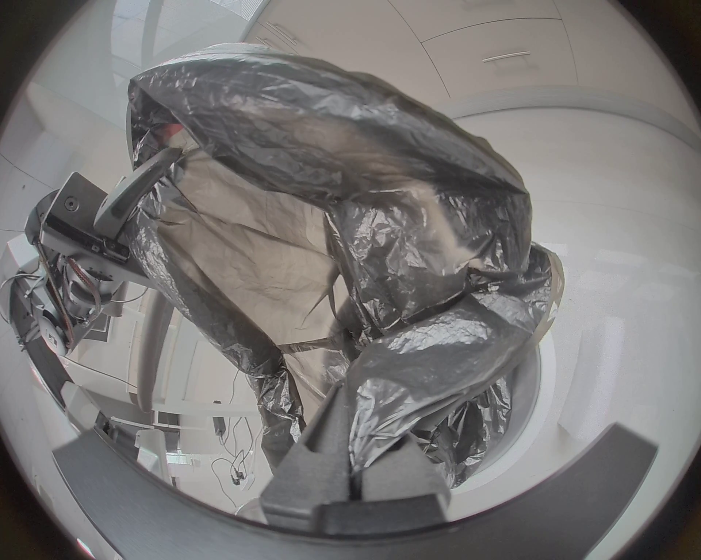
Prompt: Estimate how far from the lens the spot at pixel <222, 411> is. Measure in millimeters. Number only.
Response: 355

